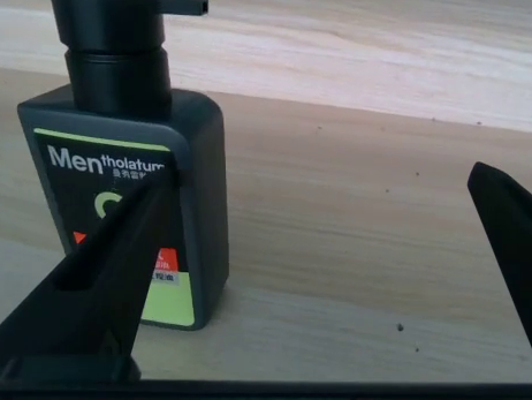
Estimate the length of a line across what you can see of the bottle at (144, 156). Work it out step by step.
True span ≈ 7.4 cm
Edge pixels: (33, 161), (223, 153)
Span in pixels = √((223 - 33)² + (161 - 153)²) = 190 px
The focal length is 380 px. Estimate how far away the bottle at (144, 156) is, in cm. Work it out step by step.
Distance = focal length · true span / span in pixels = 380 · 7.4 / 190 = 14.8 cm
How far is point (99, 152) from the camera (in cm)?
14.1
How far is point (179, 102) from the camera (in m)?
0.149
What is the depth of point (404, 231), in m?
0.254
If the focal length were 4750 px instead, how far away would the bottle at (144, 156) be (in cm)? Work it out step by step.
Distance = focal length · true span / span in pixels = 4750 · 7.4 / 190 = 185.0 cm
